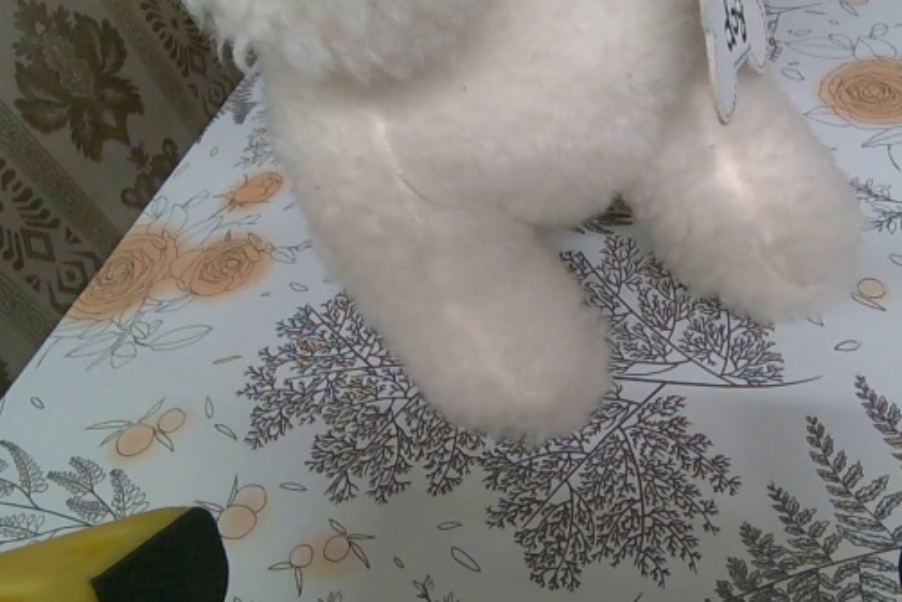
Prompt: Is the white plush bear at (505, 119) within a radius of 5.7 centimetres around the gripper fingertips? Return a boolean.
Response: false

